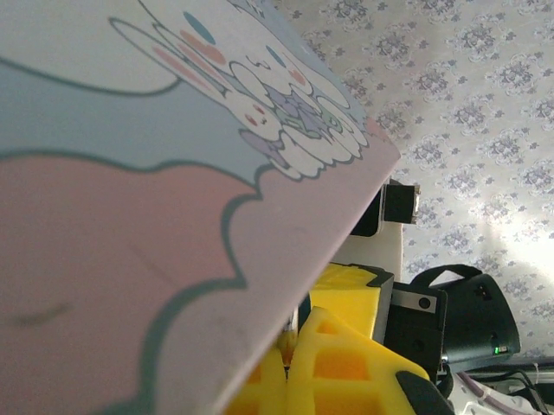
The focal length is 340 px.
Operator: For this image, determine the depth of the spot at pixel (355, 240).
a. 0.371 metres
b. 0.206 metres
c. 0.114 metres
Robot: b. 0.206 metres
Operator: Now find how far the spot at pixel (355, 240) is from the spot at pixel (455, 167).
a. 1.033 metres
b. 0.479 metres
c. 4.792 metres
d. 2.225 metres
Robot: b. 0.479 metres
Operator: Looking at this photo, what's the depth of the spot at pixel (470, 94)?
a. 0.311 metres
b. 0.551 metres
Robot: b. 0.551 metres
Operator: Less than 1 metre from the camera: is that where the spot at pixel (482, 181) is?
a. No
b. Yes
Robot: b. Yes
